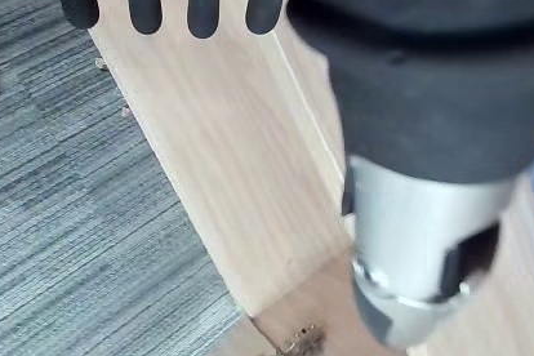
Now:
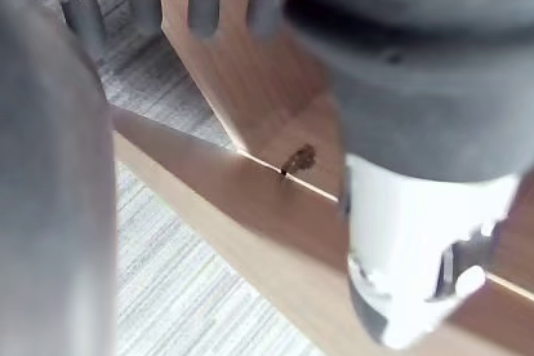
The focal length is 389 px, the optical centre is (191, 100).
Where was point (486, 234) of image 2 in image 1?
on the gripper
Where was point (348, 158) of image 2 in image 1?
on the gripper
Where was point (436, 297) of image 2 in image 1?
on the gripper
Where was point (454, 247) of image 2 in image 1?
on the gripper
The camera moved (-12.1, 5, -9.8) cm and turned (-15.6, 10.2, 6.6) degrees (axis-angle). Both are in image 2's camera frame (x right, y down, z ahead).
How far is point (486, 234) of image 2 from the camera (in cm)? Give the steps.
In image 1: it moves with the camera, so can't triangulate
Depth ≈ 5.0 cm
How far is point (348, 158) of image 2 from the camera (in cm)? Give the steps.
In image 1: it moves with the camera, so can't triangulate
Depth ≈ 5.5 cm
